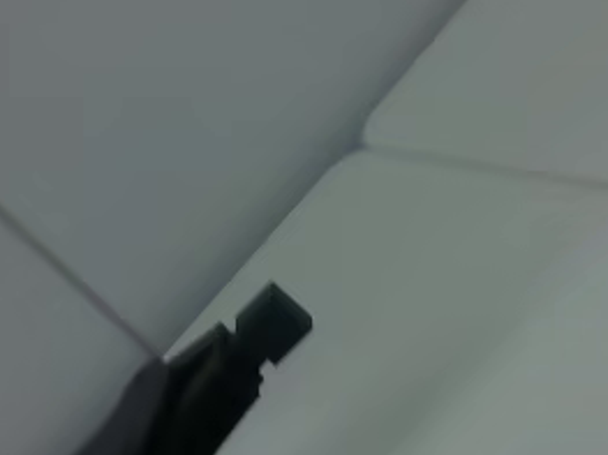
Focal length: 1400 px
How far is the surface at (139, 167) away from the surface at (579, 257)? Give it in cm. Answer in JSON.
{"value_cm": 31.2}
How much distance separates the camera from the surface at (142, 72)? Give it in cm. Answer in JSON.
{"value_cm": 86.8}
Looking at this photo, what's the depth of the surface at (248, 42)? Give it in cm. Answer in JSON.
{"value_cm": 89.9}
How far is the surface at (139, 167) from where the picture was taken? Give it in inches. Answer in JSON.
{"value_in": 34.6}
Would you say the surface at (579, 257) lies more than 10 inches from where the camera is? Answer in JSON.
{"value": true}
